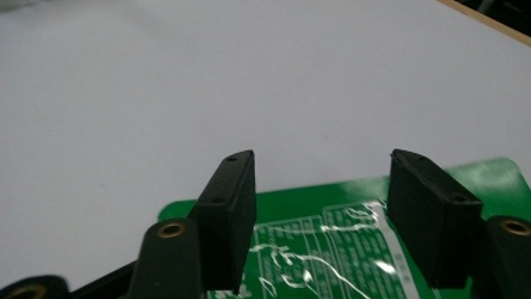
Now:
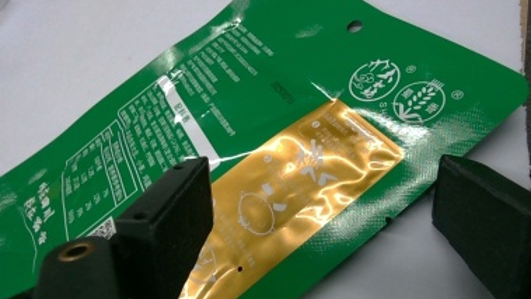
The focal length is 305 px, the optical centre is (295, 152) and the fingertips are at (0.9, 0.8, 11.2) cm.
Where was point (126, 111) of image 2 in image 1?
[334, 215]
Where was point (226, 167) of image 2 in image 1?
out of view
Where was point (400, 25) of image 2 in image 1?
out of view
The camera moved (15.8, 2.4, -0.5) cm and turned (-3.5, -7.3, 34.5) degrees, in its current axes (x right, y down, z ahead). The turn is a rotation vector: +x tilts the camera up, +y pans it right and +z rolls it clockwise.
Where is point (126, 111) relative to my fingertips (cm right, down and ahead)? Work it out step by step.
Match in image 1: (334, 215)
Lens distortion: small
Corrected for the turn = (334, 215) rotated by (3.5, 7.3, -34.5) degrees = (396, 153)
Disparity in x = 396 - 126 = 270 px
Pixels from centre = 396 - 295 = 101 px
Depth = (focal length * move right - pixels from centre * move ahead) / disparity = (305 * 15.8 - 101 * (-0.5)) / 270 = (4819 - (-50.5)) / 270 = 4869.5 / 270 = 18.0 cm
Right of the camera = (x - centre x) * depth / focal length = (126 - 295) * 18.0 / 305 = -10.0 cm
Down from the camera = (y - centre y) * depth / focal length = (111 - 152) * 18.0 / 305 = -2.4 cm
From the fingertips = (right, down, depth) - fingertips = (-10.0, -2.4, 18.0) - (0.9, 0.8, 11.2) = (-10.9, -3.2, 6.8) cm
Between the fingers? no
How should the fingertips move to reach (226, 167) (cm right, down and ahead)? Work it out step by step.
Match in image 1: out of view, so can't triangulate
Depth by eye ≈ 13.1 cm
Right of the camera = (x - centre x) * depth / focal length = (226 - 295) * 13.1 / 305 = -3.0 cm
Down from the camera = (y - centre y) * depth / focal length = (167 - 152) * 13.1 / 305 = 0.6 cm
From the fingertips = (right, down, depth) - fingertips = (-3.0, 0.6, 13.1) - (0.9, 0.8, 11.2) = (-3.9, -0.2, 1.9) cm
Between the fingers? no
